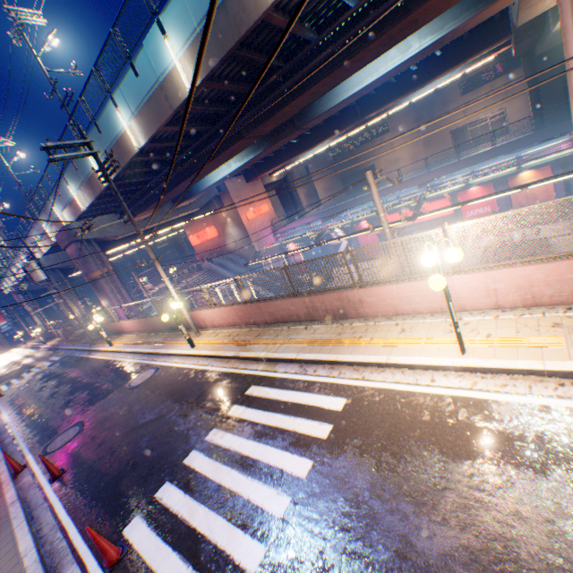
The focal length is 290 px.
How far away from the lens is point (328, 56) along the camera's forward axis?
1091cm

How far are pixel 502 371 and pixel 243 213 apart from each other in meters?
34.0

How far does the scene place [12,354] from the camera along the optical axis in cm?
4519

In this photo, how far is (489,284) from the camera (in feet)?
21.2

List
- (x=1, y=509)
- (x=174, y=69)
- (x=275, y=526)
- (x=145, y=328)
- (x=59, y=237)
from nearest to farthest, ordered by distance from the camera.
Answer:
(x=275, y=526) < (x=1, y=509) < (x=174, y=69) < (x=145, y=328) < (x=59, y=237)

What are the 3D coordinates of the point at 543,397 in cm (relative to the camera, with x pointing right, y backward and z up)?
(413, -461, -178)

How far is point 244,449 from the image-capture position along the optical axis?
623 cm

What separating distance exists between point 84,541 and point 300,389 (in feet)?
17.5

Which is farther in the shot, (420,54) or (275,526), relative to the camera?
(420,54)

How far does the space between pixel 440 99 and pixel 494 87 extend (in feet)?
19.7

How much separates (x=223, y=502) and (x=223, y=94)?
15.1 m

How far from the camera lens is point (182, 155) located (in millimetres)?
17500

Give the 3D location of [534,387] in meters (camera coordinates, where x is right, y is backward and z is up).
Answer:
(4.16, -4.80, -1.69)

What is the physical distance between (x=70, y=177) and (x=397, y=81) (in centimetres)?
2631

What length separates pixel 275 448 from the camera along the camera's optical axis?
591cm

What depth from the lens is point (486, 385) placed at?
5.21 meters

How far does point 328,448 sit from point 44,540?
657 centimetres

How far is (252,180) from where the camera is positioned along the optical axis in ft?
119

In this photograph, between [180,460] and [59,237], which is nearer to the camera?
[180,460]

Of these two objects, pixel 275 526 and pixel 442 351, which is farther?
pixel 442 351

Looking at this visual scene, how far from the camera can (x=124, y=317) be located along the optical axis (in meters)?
25.4

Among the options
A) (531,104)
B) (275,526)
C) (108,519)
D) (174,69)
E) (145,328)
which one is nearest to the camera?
(275,526)

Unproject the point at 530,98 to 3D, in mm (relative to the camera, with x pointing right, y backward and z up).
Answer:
(23032, -27047, 17792)
